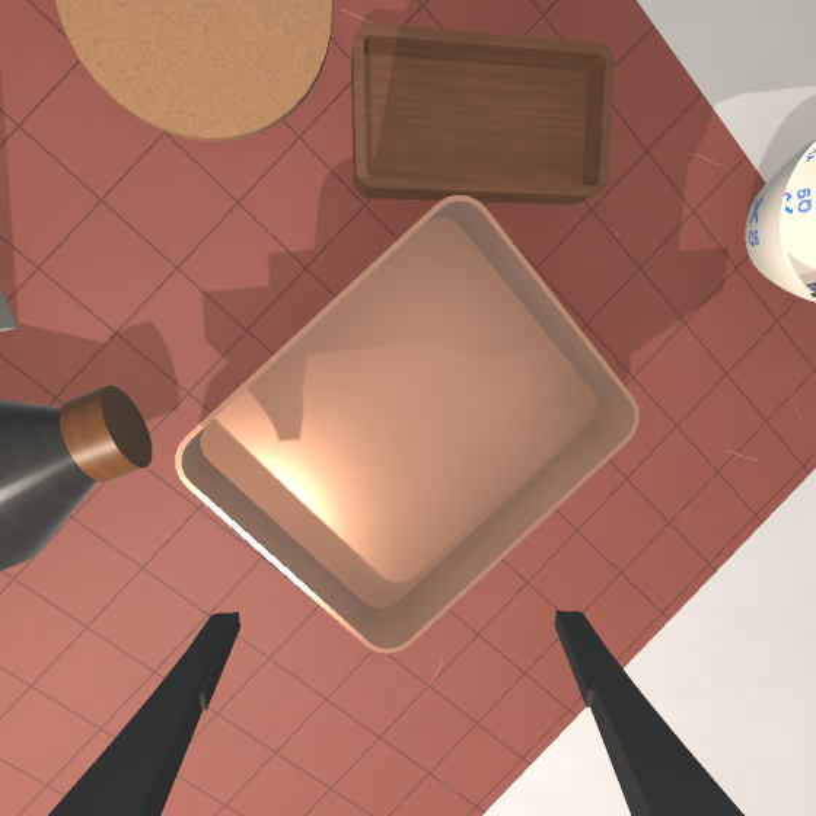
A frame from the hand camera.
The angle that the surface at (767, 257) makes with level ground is 70 deg.
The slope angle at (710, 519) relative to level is 0 deg.
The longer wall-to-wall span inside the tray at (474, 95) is 9cm.
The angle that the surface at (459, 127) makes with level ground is 0 deg.
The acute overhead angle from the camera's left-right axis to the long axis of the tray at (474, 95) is 0 deg.
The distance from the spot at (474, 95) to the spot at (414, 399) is 12cm.
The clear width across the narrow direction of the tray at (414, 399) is 11cm.
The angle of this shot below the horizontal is 76 deg.
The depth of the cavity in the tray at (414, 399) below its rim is 3cm.
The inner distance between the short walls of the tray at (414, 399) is 14cm.
